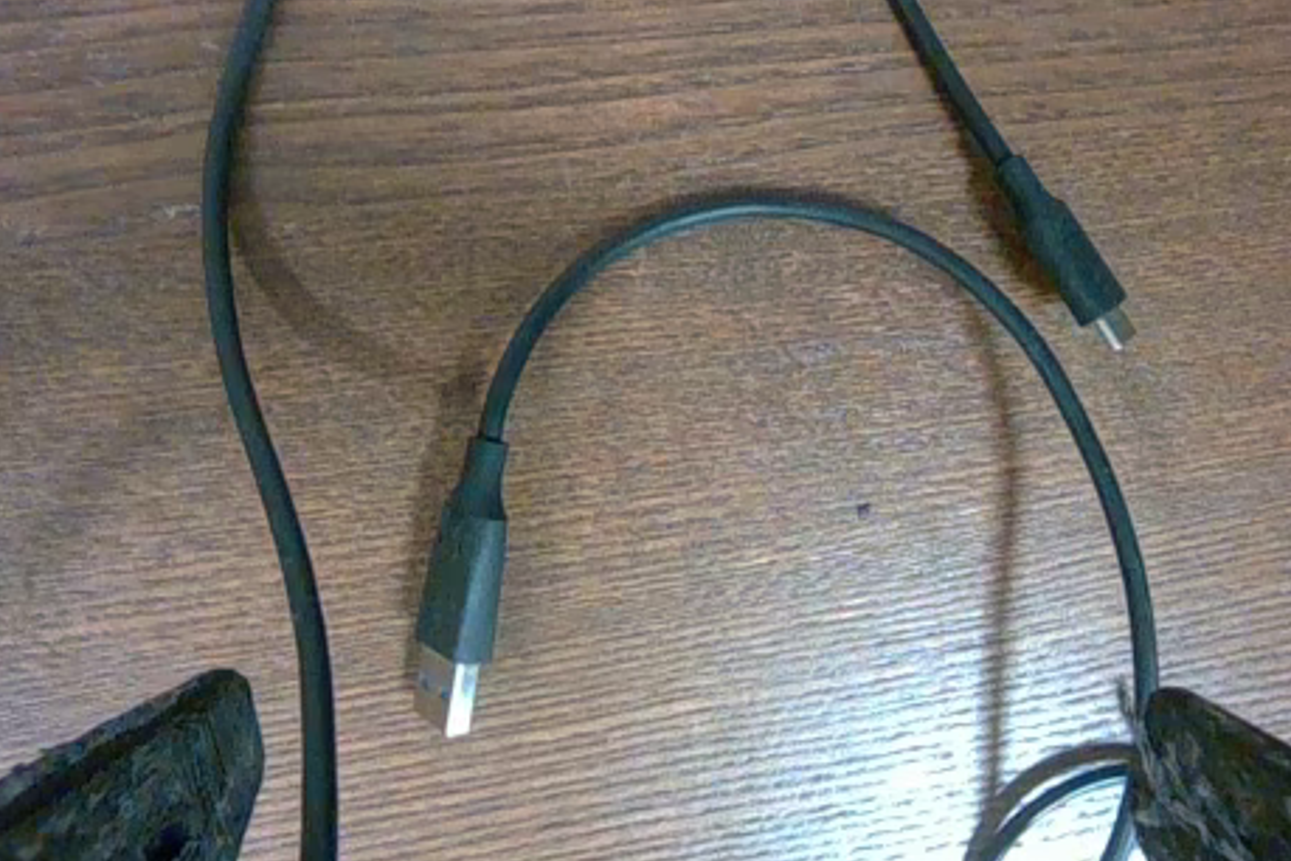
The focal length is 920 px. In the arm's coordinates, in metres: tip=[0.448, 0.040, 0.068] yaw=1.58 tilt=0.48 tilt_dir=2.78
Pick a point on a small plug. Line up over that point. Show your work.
Small plug: at (459, 609)
Going straight down, the gripper lands at: (629, 585)
Offset right in the picture ~ -0.030 m
Offset up in the picture ~ -0.002 m
Picture right, in the arm's axes = (cos(yaw), sin(yaw)) = (cos(1.58), sin(1.58)) = (-0.009, 1.000)
Picture up, in the arm's axes = (-sin(yaw), cos(yaw)) = (-1.000, -0.009)
Move = offset right * picture right + offset up * picture up = -0.030 * (-0.009, 1.000) + (-0.002) * (-1.000, -0.009) = (0.002, -0.030) m
New position = tip + move = (0.448, 0.040) + (0.002, -0.030) = (0.450, 0.010) m
Length of the move = sqrt(0.002**2 + (-0.030)**2) = 0.030 m
Lined up before moving (within 0.02 m)? 0.030 >= 0.02, so no
